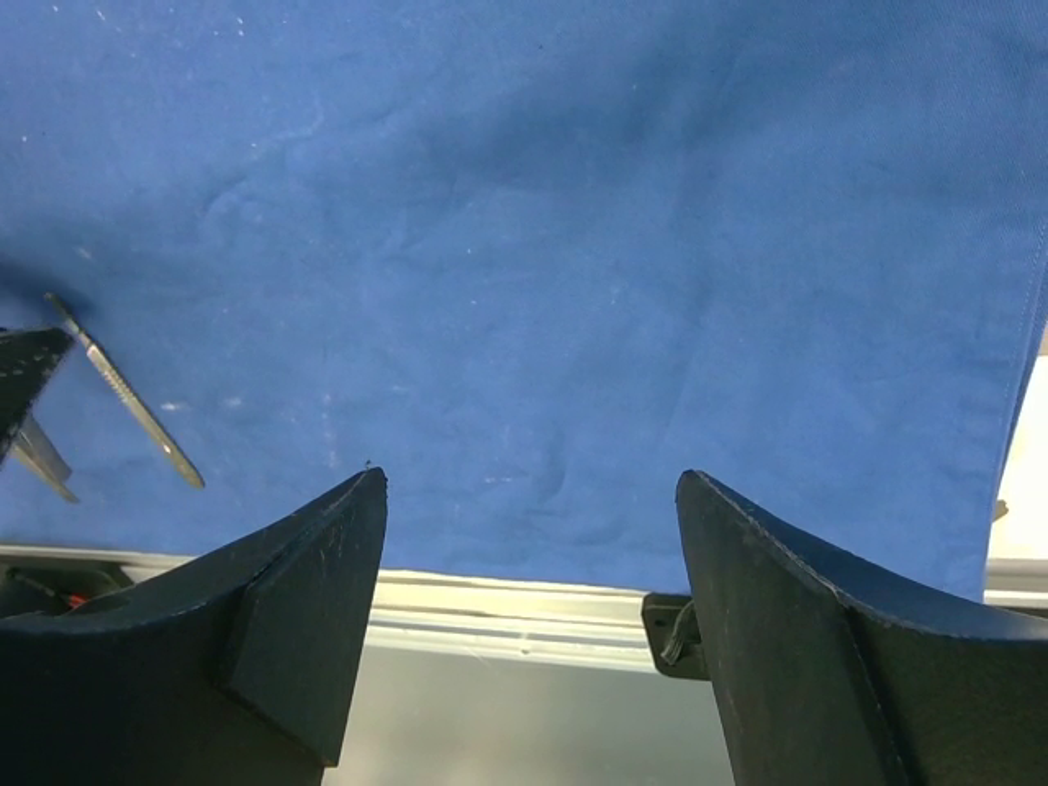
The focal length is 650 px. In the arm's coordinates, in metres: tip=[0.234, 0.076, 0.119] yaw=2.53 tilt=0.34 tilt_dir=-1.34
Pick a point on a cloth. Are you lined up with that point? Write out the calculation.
Cloth: at (536, 257)
Where the gripper would land: (610, 278)
Offset right in the picture: about -0.027 m
Offset up in the picture: about 0.005 m
Picture right, in the arm's axes = (cos(yaw), sin(yaw)) = (cos(2.53), sin(2.53)) = (-0.819, 0.574)
Picture up, in the arm's axes = (-sin(yaw), cos(yaw)) = (-0.574, -0.819)
Move = offset right * picture right + offset up * picture up = -0.027 * (-0.819, 0.574) + 0.005 * (-0.574, -0.819) = (0.019, -0.020) m
New position = tip + move = (0.234, 0.076) + (0.019, -0.020) = (0.253, 0.056) m
Distance to move = sqrt(0.019^2 + (-0.020)^2) = 0.028 m
Lined up (within 0.02 m)? 0.028 >= 0.02, so no
